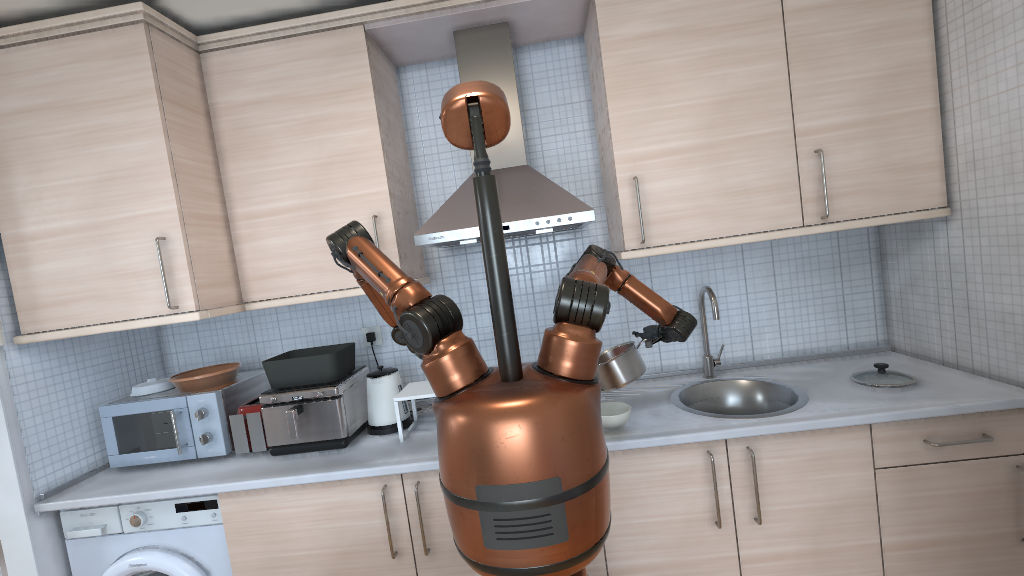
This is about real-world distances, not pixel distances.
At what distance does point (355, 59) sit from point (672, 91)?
1087mm

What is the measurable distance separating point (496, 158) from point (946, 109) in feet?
4.827

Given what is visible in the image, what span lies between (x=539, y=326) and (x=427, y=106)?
103.4 cm

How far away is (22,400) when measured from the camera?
155.1 centimetres

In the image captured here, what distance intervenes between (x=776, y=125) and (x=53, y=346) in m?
2.603

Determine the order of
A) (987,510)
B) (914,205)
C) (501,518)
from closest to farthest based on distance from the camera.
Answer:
(501,518) → (987,510) → (914,205)

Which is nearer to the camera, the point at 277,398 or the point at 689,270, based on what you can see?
the point at 277,398

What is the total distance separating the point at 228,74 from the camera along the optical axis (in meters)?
1.669

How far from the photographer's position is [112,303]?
59.68 inches

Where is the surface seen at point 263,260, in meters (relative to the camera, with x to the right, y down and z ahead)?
(-0.899, -0.099, 1.711)

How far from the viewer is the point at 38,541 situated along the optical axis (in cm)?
154.7

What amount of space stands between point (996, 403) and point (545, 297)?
55.84 inches

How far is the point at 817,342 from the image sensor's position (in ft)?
6.377

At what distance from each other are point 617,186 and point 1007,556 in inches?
62.25

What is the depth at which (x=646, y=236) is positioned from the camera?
1618 millimetres

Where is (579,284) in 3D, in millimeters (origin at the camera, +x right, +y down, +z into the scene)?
(148, -8, 1039)

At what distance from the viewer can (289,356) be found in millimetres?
1854

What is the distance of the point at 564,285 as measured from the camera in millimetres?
1033

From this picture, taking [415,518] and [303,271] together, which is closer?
[415,518]

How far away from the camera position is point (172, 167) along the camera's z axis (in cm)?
148.3

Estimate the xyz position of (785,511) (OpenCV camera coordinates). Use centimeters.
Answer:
(81.4, 66.5, 140.9)

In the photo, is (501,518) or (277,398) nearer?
(501,518)

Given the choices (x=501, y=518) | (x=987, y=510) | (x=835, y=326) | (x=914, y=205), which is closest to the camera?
(x=501, y=518)
